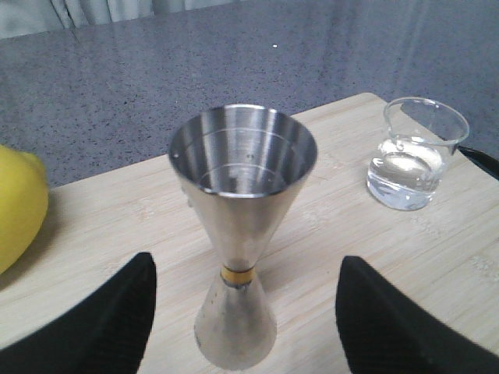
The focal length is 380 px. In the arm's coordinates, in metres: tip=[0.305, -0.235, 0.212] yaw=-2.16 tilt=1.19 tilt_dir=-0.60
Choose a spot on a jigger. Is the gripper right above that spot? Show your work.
Jigger: pixel (240, 234)
Going straight down, the gripper lands: below the picture
Gap right in the picture ≈ -0.003 m
Gap up in the picture ≈ 0.010 m
Picture right, in the arm's axes = (cos(yaw), sin(yaw)) = (cos(-2.16), sin(-2.16)) = (-0.556, -0.831)
Picture up, in the arm's axes = (-sin(yaw), cos(yaw)) = (0.831, -0.556)
Move = gap right × picture right + gap up × picture up = -0.003 × (-0.556, -0.831) + 0.010 × (0.831, -0.556) = (0.010, -0.003) m
New position = tip + move = (0.305, -0.235) + (0.010, -0.003) = (0.315, -0.238) m
Length of the move = √(0.010² + (-0.003)²) = 0.010 m
Lined up (within 0.02 m)? 0.010 < 0.02, so yes
